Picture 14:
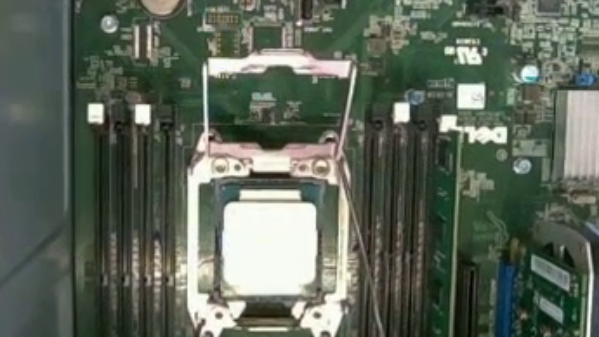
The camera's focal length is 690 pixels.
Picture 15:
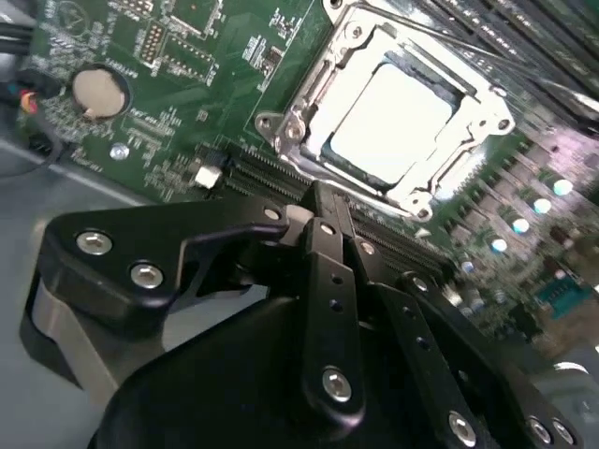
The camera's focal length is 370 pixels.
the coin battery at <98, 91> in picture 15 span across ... 2 centimetres.
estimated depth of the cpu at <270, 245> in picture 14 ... 32 centimetres.
